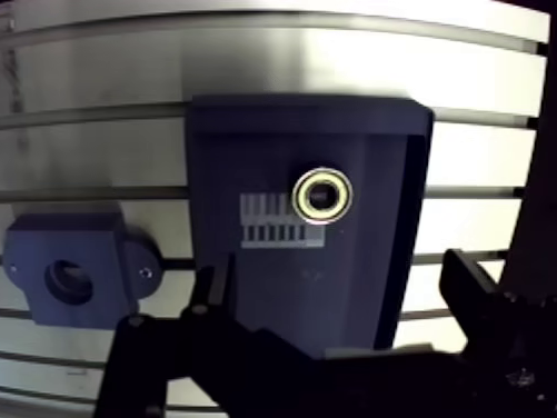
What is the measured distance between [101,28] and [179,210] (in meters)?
0.118

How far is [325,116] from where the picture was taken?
0.204m

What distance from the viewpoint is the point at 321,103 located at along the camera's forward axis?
0.677 feet

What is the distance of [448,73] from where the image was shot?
22.7 centimetres

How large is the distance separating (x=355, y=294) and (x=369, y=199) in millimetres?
69

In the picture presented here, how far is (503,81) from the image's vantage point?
0.753ft

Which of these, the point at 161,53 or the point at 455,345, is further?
the point at 455,345

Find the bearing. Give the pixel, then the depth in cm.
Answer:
[324, 197], 24.4 cm

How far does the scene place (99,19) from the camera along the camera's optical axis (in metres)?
0.201

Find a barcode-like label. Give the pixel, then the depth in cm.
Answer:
(269, 220), 25.3 cm

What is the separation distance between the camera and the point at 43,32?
204mm

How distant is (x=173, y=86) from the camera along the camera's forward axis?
22.1 centimetres

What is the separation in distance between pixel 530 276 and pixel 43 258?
69.62 inches

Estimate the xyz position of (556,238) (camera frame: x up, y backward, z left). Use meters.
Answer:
(-0.116, -1.458, -1.125)

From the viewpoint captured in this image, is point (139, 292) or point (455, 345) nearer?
point (139, 292)

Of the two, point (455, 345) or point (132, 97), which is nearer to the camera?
point (132, 97)

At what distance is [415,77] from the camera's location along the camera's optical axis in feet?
0.744

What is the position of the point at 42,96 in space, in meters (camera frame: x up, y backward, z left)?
(0.066, -0.215, 0.137)

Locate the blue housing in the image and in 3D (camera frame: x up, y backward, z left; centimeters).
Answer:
[73, 272], at (-4.3, -25.9, 13.6)

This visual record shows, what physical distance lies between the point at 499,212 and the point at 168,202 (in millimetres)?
221

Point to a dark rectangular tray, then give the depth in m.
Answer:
(241, 145), 0.232 m
